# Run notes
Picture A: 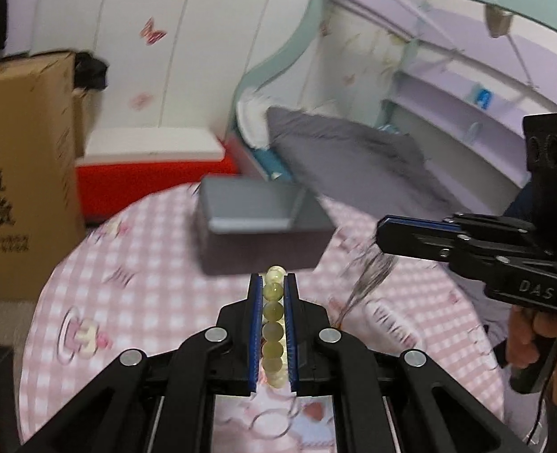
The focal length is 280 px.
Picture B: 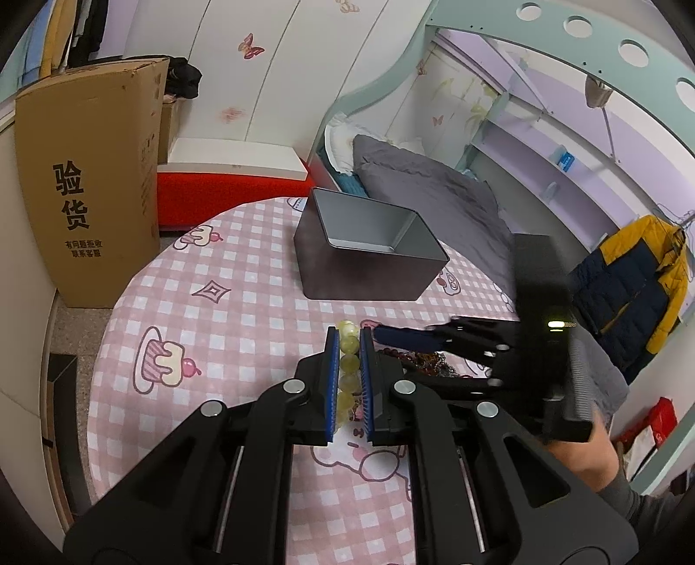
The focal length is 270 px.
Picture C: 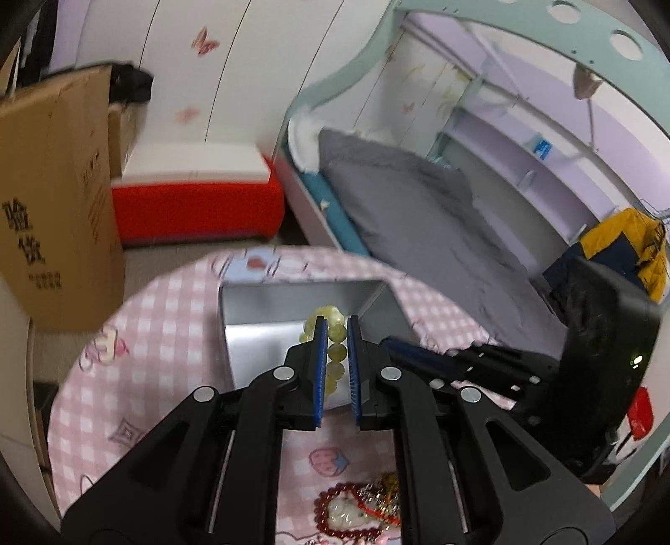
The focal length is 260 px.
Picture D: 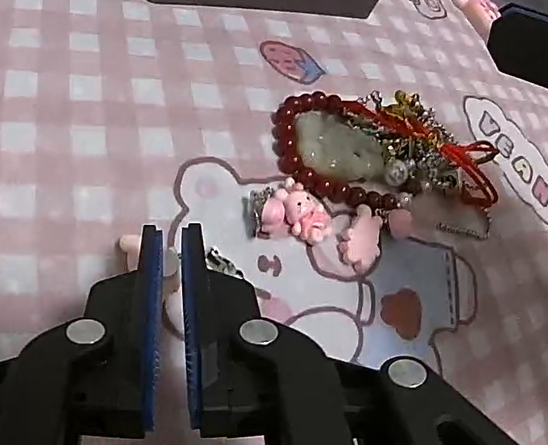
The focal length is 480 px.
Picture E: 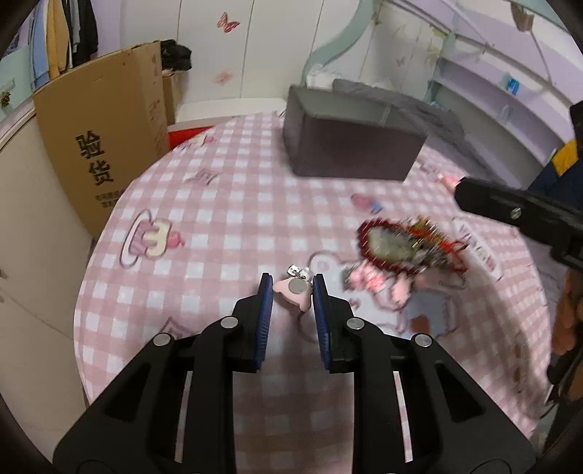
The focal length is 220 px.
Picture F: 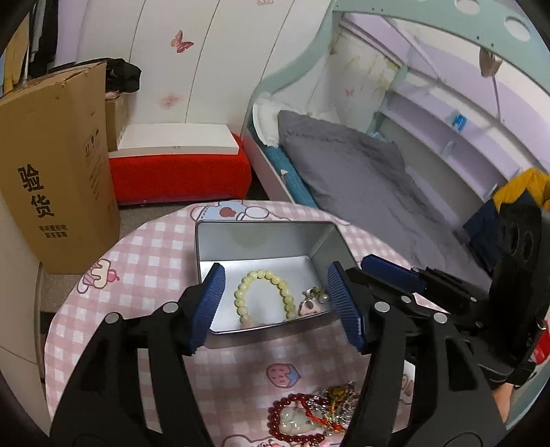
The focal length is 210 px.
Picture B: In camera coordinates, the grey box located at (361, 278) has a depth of 25 centimetres.
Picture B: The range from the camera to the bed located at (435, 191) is 126 centimetres.
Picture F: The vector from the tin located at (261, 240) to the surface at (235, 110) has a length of 122 centimetres.
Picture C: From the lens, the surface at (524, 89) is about 107 centimetres away.
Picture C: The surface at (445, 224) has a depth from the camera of 105 centimetres.
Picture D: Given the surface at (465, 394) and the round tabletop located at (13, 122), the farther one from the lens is the surface at (465, 394).
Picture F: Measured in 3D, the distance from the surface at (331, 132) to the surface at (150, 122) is 108 centimetres.
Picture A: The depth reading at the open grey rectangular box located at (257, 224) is 27 centimetres.
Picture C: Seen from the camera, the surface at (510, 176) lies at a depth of 128 centimetres.
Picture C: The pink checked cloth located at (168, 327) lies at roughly 18 centimetres from the camera.
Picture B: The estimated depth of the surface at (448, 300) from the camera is 34 centimetres.
